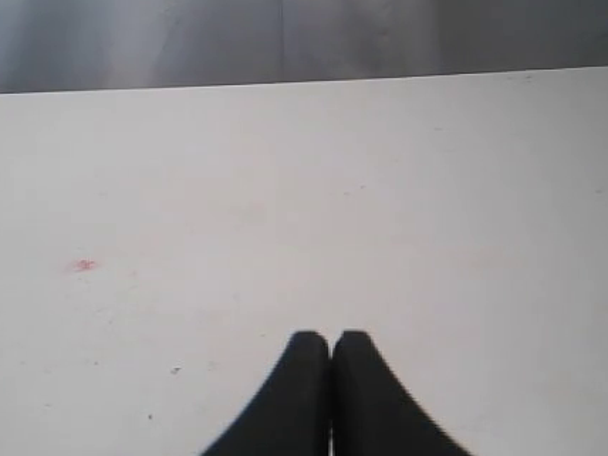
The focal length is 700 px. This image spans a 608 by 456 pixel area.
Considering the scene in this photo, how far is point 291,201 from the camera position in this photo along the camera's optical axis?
1.667 ft

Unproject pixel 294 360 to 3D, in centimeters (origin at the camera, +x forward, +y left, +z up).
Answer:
(10.5, 0.1, -2.0)

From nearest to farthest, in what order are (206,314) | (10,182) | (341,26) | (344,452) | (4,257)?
(344,452)
(206,314)
(4,257)
(10,182)
(341,26)

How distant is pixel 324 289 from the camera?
425mm

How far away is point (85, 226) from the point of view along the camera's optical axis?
501 millimetres

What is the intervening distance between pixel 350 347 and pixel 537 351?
288mm

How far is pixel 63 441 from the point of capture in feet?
1.14

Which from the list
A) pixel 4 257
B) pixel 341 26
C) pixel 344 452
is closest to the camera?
pixel 344 452

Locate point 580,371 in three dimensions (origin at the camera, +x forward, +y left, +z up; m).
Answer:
(0.355, -0.141, -0.073)

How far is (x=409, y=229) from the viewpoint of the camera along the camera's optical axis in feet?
1.54

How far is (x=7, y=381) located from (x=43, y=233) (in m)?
0.14

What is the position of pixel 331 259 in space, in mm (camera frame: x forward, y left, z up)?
(448, -18, -20)

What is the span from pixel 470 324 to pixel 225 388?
0.14 m

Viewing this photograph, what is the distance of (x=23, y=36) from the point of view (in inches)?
32.11

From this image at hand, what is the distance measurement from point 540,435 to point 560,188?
22.1 centimetres

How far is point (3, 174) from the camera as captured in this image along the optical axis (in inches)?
22.59

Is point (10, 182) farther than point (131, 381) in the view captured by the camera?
Yes

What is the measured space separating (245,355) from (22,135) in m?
0.36

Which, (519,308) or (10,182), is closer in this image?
(519,308)

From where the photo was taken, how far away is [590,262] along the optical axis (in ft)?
1.40

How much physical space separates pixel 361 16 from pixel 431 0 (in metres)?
0.08

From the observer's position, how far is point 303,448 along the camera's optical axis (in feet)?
0.26

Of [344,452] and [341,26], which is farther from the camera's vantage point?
[341,26]
